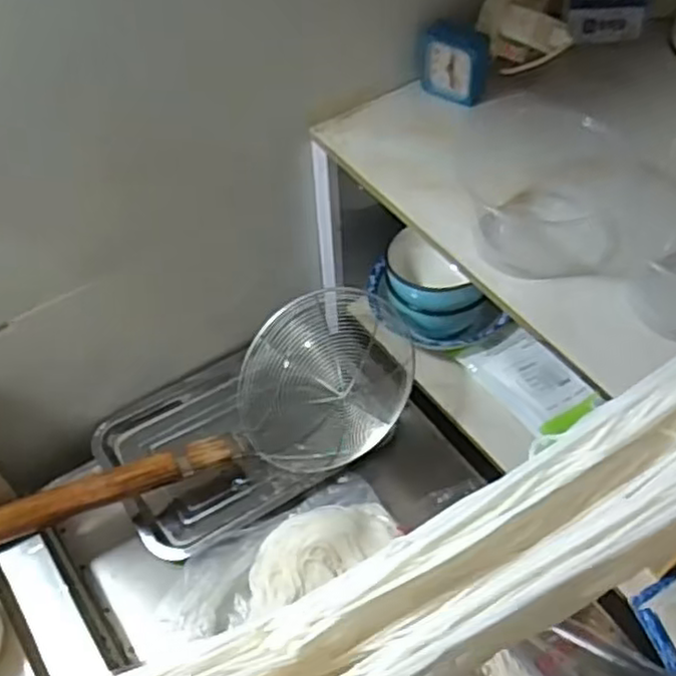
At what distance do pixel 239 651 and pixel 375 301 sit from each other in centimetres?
50.7

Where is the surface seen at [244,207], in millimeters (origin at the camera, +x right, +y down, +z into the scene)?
(-109, -148, 886)

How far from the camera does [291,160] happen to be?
894 mm

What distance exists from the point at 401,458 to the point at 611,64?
474 millimetres

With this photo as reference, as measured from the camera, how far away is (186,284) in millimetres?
847

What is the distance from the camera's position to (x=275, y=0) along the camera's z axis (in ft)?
2.607

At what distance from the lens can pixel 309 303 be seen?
84.6cm

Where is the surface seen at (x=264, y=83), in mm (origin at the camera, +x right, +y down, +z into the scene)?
(-78, -268, 839)

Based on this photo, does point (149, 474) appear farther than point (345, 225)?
No

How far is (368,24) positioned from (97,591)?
63.7 cm

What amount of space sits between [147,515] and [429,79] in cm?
52.6

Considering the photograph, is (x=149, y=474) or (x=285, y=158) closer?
(x=149, y=474)

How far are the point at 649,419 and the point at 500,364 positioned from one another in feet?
1.477

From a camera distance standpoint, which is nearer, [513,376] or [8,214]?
[8,214]

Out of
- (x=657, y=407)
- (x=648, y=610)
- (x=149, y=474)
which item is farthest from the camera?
(x=149, y=474)

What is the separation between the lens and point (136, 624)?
2.225ft

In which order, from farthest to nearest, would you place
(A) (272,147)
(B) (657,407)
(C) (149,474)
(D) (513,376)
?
(A) (272,147)
(D) (513,376)
(C) (149,474)
(B) (657,407)

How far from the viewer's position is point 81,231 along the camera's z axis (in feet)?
2.416

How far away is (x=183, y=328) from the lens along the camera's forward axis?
850 millimetres

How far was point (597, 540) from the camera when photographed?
14.19 inches

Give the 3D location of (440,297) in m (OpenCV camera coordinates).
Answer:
(0.115, -0.042, 0.816)

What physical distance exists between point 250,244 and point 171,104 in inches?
7.10

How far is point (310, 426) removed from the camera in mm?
846
